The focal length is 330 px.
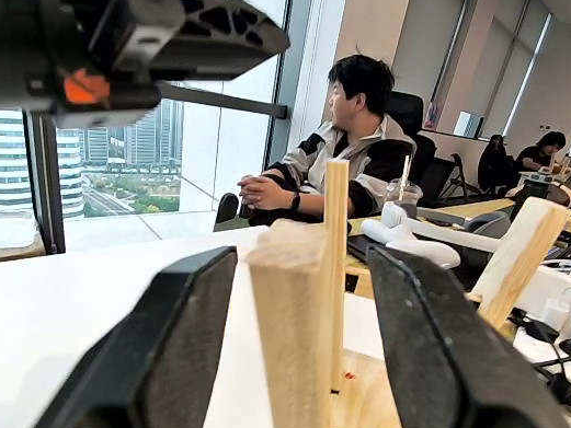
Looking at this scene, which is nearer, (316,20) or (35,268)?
(35,268)

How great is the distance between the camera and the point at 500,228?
623 millimetres

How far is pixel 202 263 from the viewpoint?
8.0 centimetres

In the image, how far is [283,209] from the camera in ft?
3.299

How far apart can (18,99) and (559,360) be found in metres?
0.571

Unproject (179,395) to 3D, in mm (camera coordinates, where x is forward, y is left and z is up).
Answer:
(62, 20, -35)

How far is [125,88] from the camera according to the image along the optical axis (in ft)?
0.493

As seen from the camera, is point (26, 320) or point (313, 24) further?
point (313, 24)

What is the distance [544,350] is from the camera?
0.426 metres

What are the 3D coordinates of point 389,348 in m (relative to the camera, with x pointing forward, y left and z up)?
(0.079, -0.026, -0.034)

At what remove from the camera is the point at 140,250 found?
55.1 centimetres

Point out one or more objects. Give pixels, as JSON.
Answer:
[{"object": "square upright leg", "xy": [294, 369]}]

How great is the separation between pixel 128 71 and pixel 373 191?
0.965 m

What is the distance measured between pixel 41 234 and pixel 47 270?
3.583 feet

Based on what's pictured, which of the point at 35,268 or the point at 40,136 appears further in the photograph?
the point at 40,136

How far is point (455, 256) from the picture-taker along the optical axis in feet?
1.926

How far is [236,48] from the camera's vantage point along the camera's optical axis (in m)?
0.165

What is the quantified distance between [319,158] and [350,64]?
1.021ft
